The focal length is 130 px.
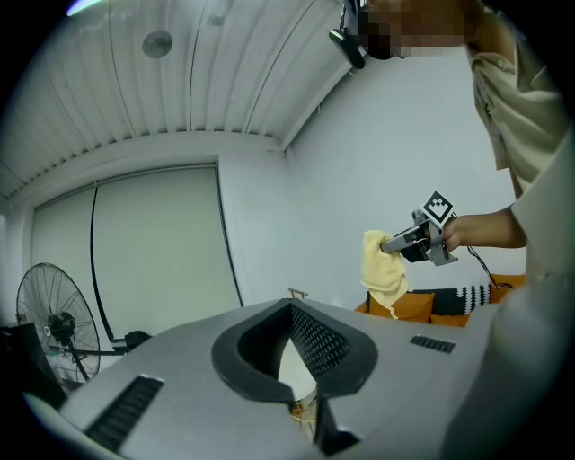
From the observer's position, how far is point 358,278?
1329mm

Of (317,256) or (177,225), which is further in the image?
(317,256)

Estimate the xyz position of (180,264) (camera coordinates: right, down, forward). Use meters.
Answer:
(-1.164, 0.384, 1.230)

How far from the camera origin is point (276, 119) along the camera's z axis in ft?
5.27

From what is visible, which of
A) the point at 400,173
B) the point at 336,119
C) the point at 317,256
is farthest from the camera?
the point at 317,256

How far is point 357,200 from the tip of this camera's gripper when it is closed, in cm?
139.0

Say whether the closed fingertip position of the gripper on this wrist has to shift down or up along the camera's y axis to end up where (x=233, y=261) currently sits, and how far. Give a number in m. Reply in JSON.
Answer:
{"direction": "down", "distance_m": 0.292}

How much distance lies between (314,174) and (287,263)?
3.907ft

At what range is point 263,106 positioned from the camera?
4.420 ft

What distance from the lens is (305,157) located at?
176.7 centimetres

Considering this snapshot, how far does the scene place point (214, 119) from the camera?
4.339 feet

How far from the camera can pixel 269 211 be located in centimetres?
168.9

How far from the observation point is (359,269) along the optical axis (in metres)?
1.31

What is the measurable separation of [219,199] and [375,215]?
5.809ft

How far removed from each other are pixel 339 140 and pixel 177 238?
6.968 ft

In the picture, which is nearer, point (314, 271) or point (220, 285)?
point (220, 285)

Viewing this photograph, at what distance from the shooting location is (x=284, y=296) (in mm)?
1487

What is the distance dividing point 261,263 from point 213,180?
1276mm

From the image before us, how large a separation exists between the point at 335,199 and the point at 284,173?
2.976ft

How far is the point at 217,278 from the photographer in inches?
54.37

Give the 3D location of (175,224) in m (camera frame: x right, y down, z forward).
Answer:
(-1.281, -0.062, 1.303)

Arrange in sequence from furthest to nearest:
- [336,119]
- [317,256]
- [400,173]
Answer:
1. [317,256]
2. [336,119]
3. [400,173]

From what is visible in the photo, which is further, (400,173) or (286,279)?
(286,279)

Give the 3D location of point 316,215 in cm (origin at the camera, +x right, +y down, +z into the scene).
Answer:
(39.3, -18.9, 175.1)

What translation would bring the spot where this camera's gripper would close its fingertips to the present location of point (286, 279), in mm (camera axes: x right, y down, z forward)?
(-16, 547, 1442)

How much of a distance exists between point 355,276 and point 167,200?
2.36 metres

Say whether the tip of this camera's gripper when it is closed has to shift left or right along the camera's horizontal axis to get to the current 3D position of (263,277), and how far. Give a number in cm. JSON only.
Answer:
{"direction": "left", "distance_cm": 26.6}
